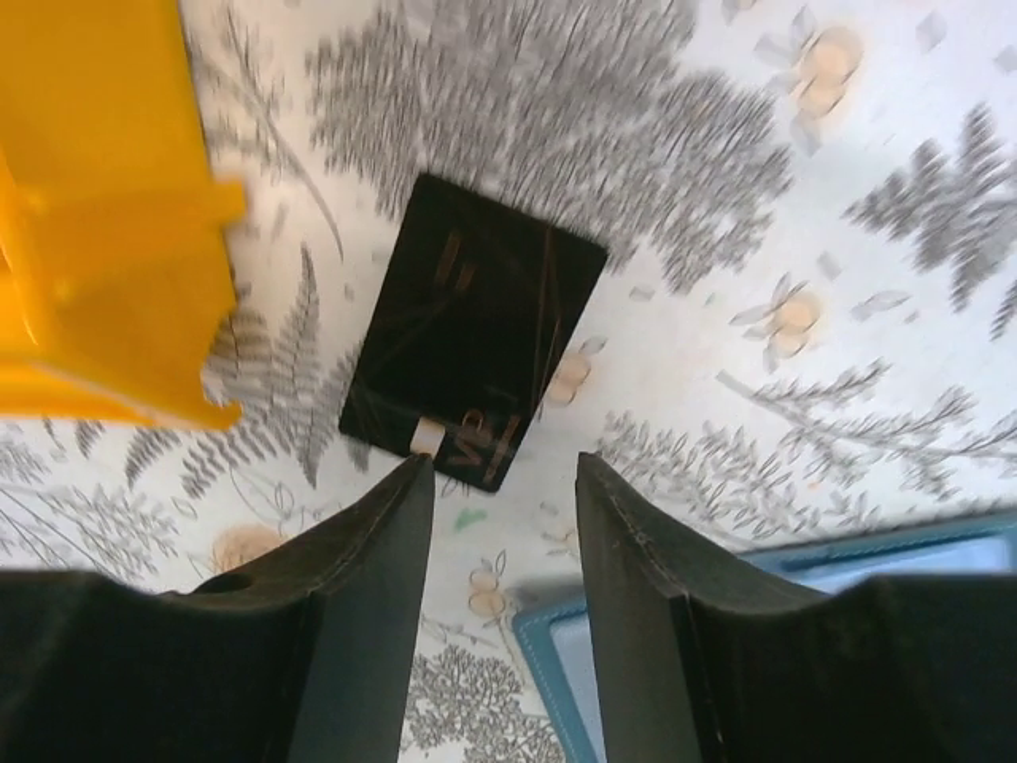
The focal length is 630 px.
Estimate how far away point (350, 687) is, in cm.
7.4
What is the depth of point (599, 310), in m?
0.170
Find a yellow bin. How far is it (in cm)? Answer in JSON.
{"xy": [115, 266], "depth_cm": 11.9}
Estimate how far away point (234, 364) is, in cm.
19.0
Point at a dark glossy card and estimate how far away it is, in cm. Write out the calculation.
Location: (488, 285)
Edge pixels: (378, 300), (551, 371)
Size in pixels = √((551 - 378)² + (371 - 300)²) = 187 px
True size ≈ 5.3 cm
Depth = focal length × true size / size in pixels = 630 × 5.3 / 187 = 17.9 cm
